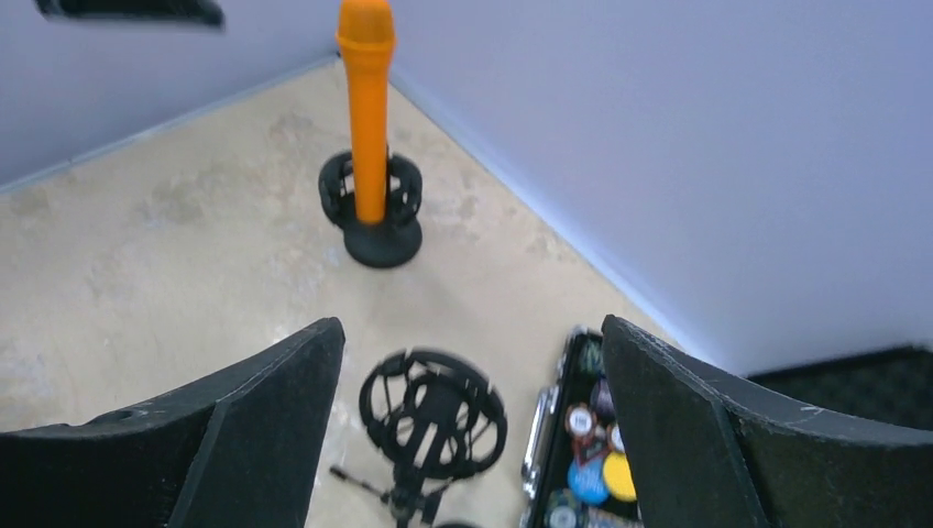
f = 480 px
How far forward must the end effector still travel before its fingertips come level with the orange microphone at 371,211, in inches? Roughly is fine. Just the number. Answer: 12
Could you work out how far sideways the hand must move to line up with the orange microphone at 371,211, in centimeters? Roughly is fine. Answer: 11 left
